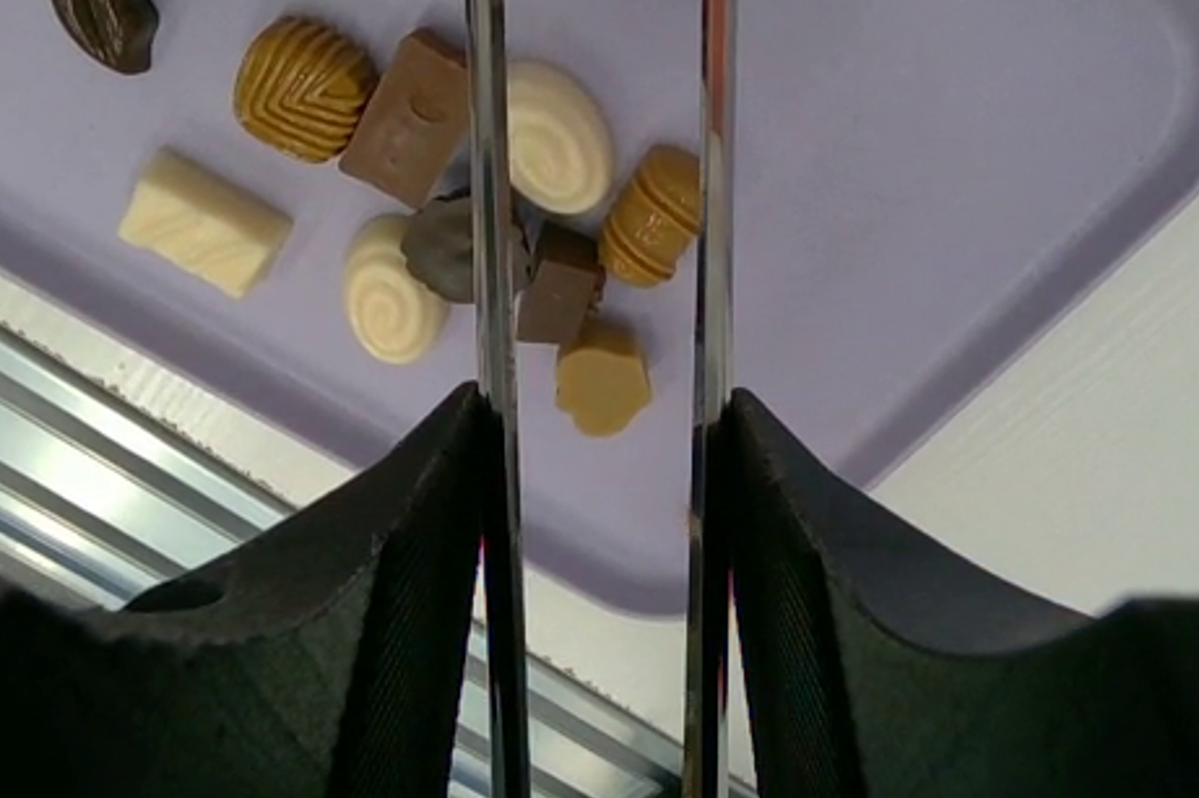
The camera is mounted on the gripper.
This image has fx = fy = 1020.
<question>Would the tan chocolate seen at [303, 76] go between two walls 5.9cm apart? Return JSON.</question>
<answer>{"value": true}</answer>
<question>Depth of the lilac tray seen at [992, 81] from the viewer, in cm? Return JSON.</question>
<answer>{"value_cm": 23.2}</answer>
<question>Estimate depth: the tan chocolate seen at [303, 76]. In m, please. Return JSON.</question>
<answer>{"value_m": 0.217}</answer>
